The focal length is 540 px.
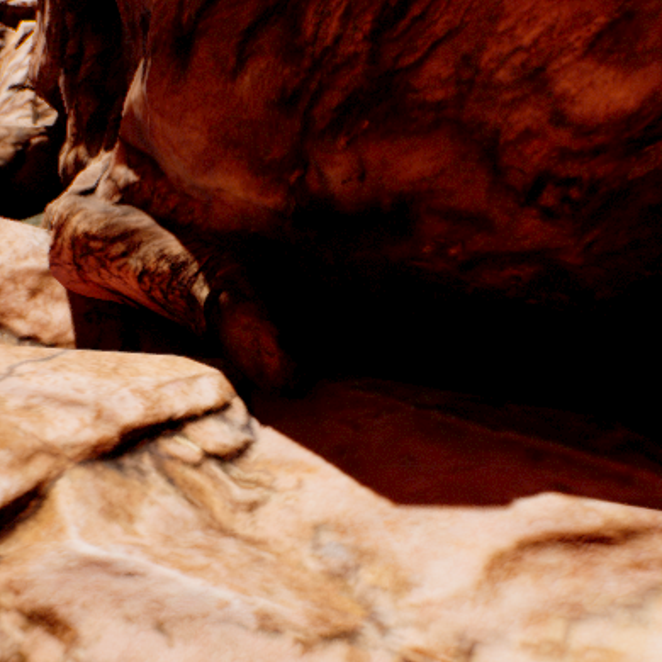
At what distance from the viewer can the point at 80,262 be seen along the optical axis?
9.75 m

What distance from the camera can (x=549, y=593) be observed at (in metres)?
4.39

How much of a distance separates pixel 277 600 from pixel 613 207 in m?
5.35

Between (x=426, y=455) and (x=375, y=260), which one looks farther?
(x=375, y=260)

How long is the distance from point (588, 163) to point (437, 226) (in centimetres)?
169

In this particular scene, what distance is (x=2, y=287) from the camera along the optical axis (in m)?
11.2

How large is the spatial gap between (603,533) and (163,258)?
731 cm

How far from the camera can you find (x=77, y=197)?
1000cm

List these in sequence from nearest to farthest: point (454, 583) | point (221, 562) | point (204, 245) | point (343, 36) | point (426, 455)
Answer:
1. point (454, 583)
2. point (221, 562)
3. point (426, 455)
4. point (343, 36)
5. point (204, 245)

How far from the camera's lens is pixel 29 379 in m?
7.60

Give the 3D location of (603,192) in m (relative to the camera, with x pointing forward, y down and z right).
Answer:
(6.15, -1.41, 2.77)

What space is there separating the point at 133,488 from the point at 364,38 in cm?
581

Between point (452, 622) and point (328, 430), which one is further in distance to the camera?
point (328, 430)

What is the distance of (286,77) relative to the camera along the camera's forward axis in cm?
705

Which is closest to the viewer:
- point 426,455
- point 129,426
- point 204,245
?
point 426,455

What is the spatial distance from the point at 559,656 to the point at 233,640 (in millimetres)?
2492

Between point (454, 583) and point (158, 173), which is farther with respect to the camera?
point (158, 173)

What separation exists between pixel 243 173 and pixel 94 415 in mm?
4025

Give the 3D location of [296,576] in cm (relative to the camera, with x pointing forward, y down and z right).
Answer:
(533, 248, -37)

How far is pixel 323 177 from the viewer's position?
7.51 m

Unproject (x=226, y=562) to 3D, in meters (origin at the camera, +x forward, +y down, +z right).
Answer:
(5.46, 2.44, -1.11)

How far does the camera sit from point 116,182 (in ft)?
33.4

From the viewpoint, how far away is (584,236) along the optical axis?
21.4 feet
